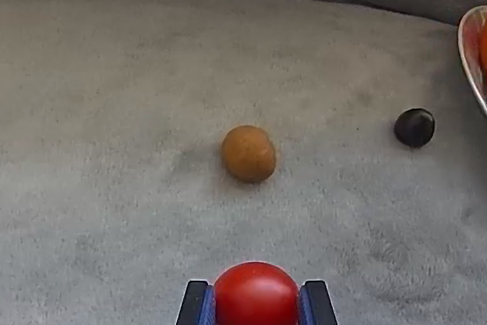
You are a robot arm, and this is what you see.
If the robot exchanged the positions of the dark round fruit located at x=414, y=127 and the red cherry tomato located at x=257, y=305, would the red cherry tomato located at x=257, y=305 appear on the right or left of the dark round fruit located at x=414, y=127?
right
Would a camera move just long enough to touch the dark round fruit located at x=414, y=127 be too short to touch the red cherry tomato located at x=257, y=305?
no
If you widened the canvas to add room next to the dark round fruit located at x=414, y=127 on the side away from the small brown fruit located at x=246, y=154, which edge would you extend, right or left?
right
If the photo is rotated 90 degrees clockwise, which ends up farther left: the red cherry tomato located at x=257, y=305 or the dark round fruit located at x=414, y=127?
the red cherry tomato
